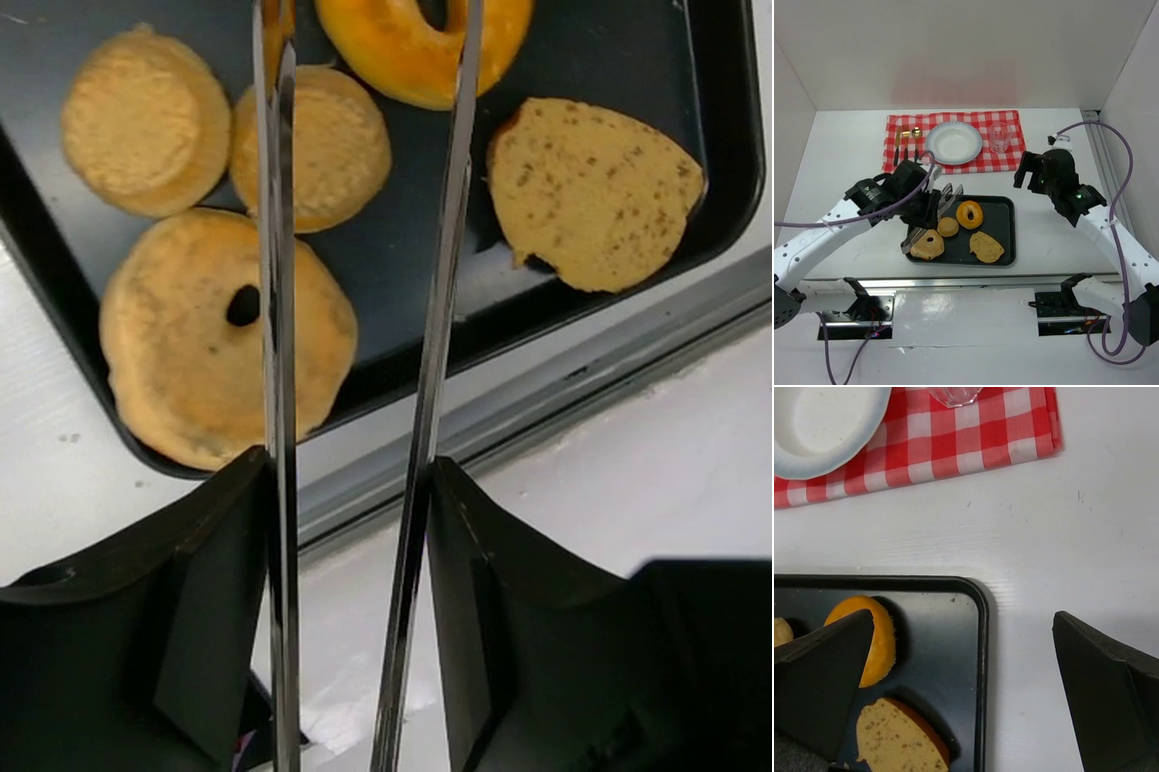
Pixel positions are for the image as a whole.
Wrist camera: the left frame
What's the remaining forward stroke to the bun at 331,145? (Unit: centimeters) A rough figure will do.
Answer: 15 centimeters.
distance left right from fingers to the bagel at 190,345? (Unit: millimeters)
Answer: Left 69 millimeters.
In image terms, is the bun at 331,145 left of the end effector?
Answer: Yes.
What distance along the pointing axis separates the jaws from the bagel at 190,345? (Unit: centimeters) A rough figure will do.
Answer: 10 centimeters.
